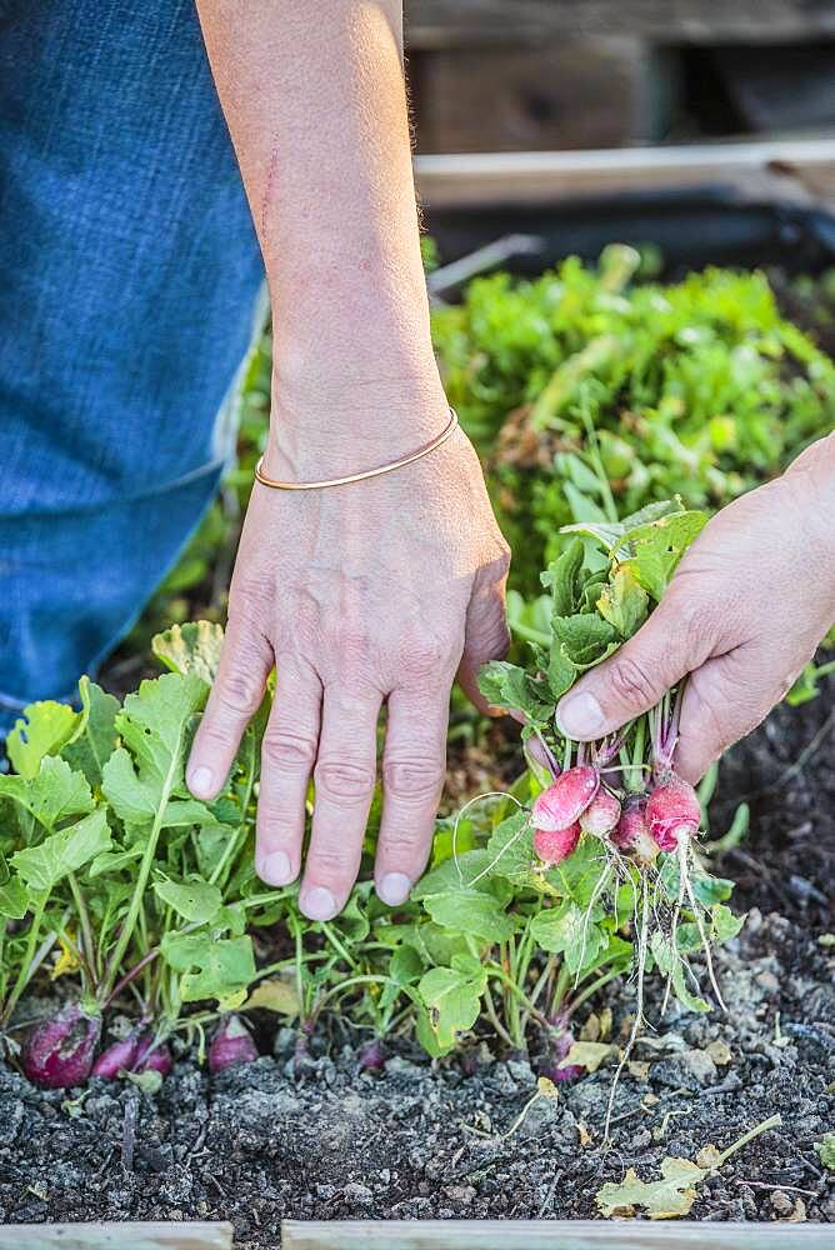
Question: what is distance between the gold bangle bracelet seen at [365, 473] and the radish bunch seen at [614, 816]
In inches, please.
Answer: About 5.4 inches

Question: I'm trying to figure out if the point at [118, 403] or the gold bangle bracelet is closer to the camera. Which?
Answer: The gold bangle bracelet

Question: I want to know how far the radish bunch is from the camera. In inches, please.
Answer: About 27.8 inches

Question: How far away does the red radish seen at [61, 1049] sit from the point where this was shot (inches)?
Answer: About 30.2 inches

